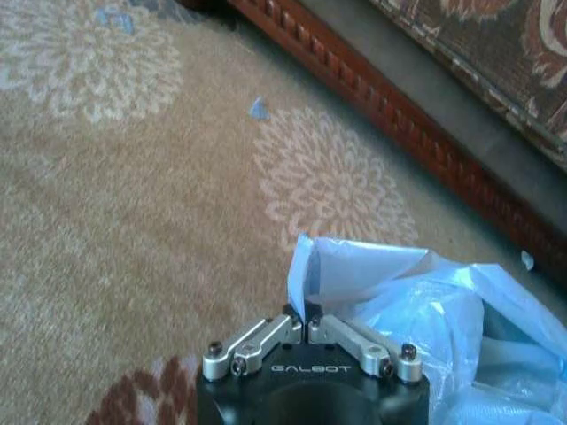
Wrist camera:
> Can you see whether pixel (197, 234) or pixel (369, 39) is farther from the camera?
Between pixel (369, 39) and pixel (197, 234), the one that lies farther from the camera is pixel (369, 39).
> Work out whether pixel (550, 272) or pixel (358, 202) is the more distant one.
Depth comparison of pixel (550, 272) and pixel (358, 202): the farther is pixel (550, 272).
> What's the depth to pixel (161, 353)? Use cm.
Measured from the camera, pixel (161, 353) is 34.4 cm away.
> Next: pixel (506, 123) or pixel (244, 364), which is closer to the camera?
When pixel (506, 123) and pixel (244, 364) are compared by distance to the camera, the closer is pixel (244, 364).
> From pixel (358, 202), how far is pixel (550, 272)? Use cm.
distance from pixel (358, 202) to pixel (550, 272) is roughly 60.6 cm
> Measure how far pixel (506, 123) and pixel (369, 39) are from each other. Use cm.
Between pixel (506, 123) and pixel (369, 39), the distance is 34.8 cm.
